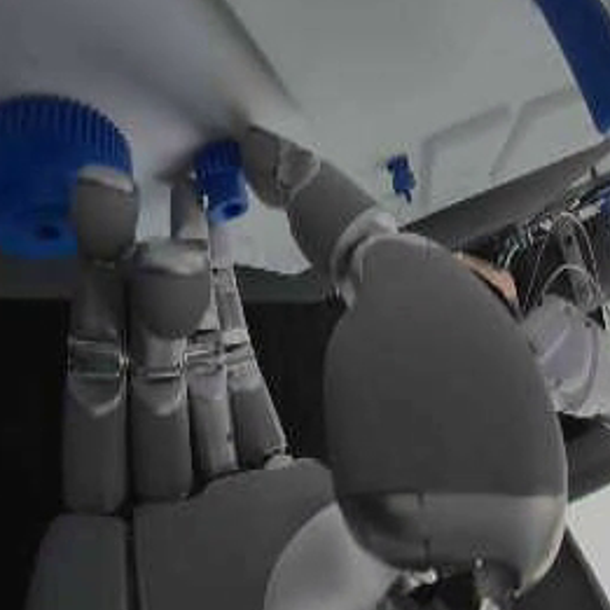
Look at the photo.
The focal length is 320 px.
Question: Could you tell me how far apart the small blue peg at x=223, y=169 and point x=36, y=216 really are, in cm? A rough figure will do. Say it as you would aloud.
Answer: Seven centimetres

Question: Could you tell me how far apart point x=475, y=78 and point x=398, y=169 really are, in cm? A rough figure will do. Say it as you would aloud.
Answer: Six centimetres

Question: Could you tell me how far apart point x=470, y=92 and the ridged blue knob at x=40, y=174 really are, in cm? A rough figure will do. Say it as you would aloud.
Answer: Seventeen centimetres

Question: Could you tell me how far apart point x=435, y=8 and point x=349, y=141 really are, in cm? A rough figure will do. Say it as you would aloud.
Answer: Seven centimetres

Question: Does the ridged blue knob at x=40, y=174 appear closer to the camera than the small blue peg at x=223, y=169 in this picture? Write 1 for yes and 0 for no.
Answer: 1

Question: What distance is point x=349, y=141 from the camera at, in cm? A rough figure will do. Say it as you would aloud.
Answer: Fourteen centimetres

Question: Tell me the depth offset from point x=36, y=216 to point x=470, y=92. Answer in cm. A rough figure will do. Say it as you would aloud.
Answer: Five centimetres

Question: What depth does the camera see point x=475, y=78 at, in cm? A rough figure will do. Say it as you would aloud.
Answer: Eleven centimetres

